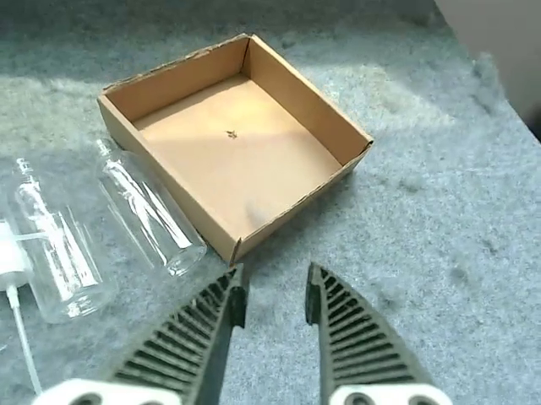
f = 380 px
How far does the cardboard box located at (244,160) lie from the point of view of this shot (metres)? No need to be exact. Approximately 0.33 metres
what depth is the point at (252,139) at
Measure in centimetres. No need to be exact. Approximately 34 centimetres
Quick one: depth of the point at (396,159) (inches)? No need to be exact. Approximately 15 inches
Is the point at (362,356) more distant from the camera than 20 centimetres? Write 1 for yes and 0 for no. 0
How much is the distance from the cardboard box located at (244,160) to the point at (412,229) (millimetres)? Approximately 157 millimetres
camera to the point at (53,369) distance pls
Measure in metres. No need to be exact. Approximately 0.22 metres
